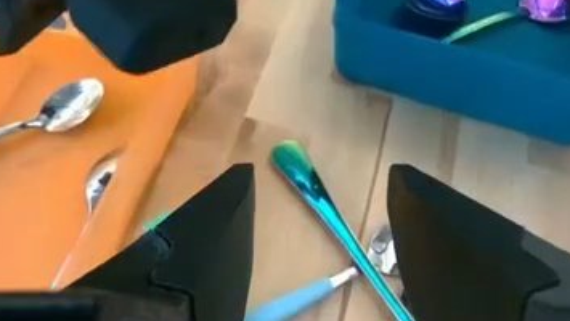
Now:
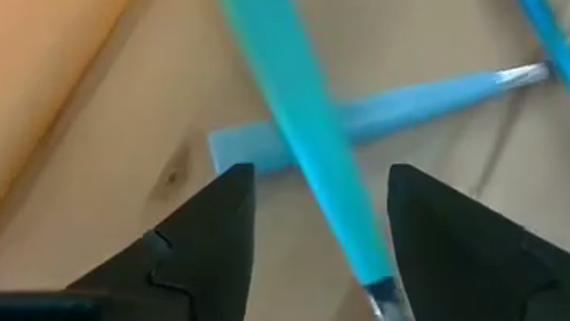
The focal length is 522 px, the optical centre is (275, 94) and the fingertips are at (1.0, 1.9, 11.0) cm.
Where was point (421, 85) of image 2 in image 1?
[287, 294]
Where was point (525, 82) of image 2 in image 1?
[348, 278]
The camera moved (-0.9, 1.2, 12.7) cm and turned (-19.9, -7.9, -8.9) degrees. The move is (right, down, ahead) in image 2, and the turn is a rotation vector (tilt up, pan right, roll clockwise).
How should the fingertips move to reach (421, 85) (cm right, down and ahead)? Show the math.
In image 1: (287, 294)
Lens distortion: small
Without the rotation = (287, 294) rotated by (19.9, 7.9, 8.9) degrees = (341, 110)
Disparity in x = 341 - 421 = -80 px
Pixels from centre = 341 - 275 = 66 px
Depth = (focal length * move right - pixels from centre * move ahead) / disparity = (522 * (-0.9) - 66 * 12.7) / (-80) = (-469.8 - 838.2) / (-80) = -1308 / (-80) = 16.4 cm
Right of the camera = (x - centre x) * depth / focal length = (421 - 275) * 16.4 / 522 = 4.6 cm
Down from the camera = (y - centre y) * depth / focal length = (85 - 94) * 16.4 / 522 = -0.3 cm
From the fingertips = (right, down, depth) - fingertips = (4.6, -0.3, 16.4) - (1.0, 1.9, 11.0) = (3.6, -2.2, 5.4) cm
Between the fingers? no
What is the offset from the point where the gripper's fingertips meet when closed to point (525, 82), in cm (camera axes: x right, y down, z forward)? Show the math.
In image 1: (348, 278)
Lens distortion: small
Without the rotation = (348, 278) rotated by (19.9, 7.9, 8.9) degrees = (402, 106)
Disparity in x = 402 - 525 = -123 px
Pixels from centre = 402 - 275 = 127 px
Depth = (focal length * move right - pixels from centre * move ahead) / disparity = (522 * (-0.9) - 127 * 12.7) / (-123) = (-469.8 - 1612.9) / (-123) = -2082.7 / (-123) = 16.9 cm
Right of the camera = (x - centre x) * depth / focal length = (525 - 275) * 16.9 / 522 = 8.1 cm
Down from the camera = (y - centre y) * depth / focal length = (82 - 94) * 16.9 / 522 = -0.4 cm
From the fingertips = (right, down, depth) - fingertips = (8.1, -0.4, 16.9) - (1.0, 1.9, 11.0) = (7.1, -2.3, 5.9) cm
Between the fingers? no
